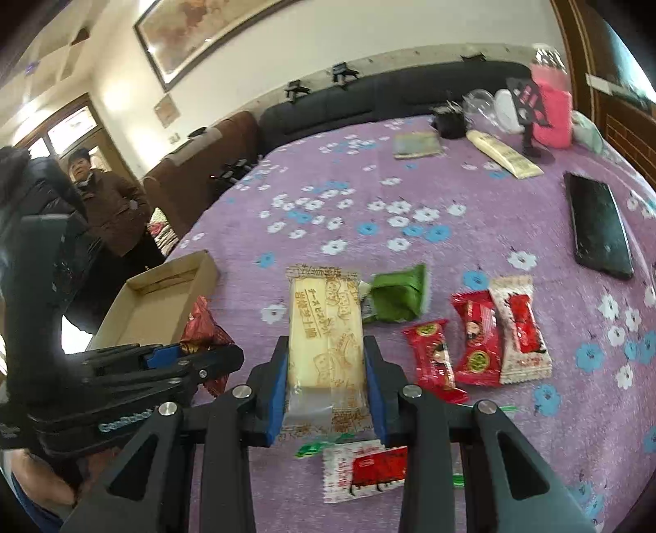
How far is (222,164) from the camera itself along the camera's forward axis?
4.489 ft

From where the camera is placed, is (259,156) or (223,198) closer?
(223,198)

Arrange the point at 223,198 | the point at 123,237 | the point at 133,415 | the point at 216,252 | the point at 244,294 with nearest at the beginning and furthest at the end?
the point at 133,415 → the point at 244,294 → the point at 216,252 → the point at 223,198 → the point at 123,237

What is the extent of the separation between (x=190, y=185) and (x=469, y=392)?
1505 mm

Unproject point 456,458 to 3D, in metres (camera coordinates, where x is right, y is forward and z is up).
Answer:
(0.072, 0.099, -0.100)

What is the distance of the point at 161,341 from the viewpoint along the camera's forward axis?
256mm

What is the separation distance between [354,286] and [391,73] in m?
1.508

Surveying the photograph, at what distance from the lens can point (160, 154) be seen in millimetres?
2113

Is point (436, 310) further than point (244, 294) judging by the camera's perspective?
No

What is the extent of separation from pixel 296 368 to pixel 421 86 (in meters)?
1.471

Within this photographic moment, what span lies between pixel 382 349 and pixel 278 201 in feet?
1.000

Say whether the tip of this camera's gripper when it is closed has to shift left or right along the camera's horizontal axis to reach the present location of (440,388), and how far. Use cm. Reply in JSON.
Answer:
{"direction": "right", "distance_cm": 6.4}

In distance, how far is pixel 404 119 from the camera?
503 millimetres

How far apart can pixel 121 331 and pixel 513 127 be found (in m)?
0.755

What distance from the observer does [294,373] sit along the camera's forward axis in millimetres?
99

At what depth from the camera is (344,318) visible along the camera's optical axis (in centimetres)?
11.9

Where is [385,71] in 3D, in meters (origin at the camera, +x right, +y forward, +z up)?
(0.352, 1.120, 1.248)

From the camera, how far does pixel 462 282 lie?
0.592 feet

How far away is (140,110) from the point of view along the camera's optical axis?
5.525ft

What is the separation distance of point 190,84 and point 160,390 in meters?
2.463

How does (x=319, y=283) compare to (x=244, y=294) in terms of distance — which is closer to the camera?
(x=319, y=283)

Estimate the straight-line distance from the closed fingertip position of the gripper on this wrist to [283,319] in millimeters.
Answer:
102

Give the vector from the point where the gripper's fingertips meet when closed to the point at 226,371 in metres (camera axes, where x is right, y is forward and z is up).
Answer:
(-0.066, 0.015, -0.024)

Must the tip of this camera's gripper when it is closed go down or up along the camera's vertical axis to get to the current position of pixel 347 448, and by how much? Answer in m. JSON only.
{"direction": "down", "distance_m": 0.066}

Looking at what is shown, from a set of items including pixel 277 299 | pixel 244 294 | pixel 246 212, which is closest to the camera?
pixel 277 299

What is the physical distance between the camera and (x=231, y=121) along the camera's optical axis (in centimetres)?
143.0

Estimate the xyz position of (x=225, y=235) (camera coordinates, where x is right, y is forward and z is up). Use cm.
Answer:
(-16.6, 38.6, 6.9)
